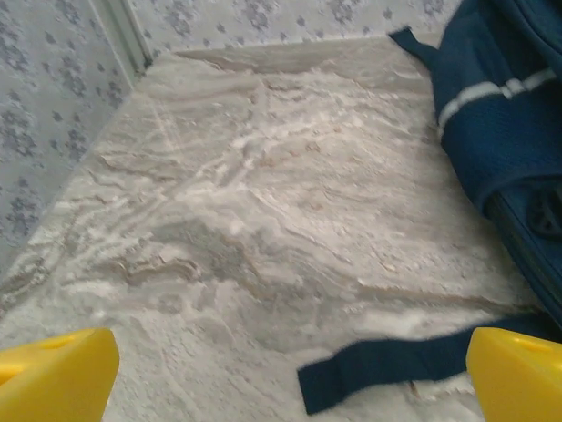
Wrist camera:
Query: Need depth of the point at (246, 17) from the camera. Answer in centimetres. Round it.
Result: 52
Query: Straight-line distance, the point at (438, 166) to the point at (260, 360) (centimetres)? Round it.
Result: 21
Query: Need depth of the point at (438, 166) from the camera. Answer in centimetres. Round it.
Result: 30
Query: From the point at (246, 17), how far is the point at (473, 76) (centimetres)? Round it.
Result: 38
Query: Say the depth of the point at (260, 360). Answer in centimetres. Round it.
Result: 21
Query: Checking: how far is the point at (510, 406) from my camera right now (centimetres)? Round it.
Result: 8
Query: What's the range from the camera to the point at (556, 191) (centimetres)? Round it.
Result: 19
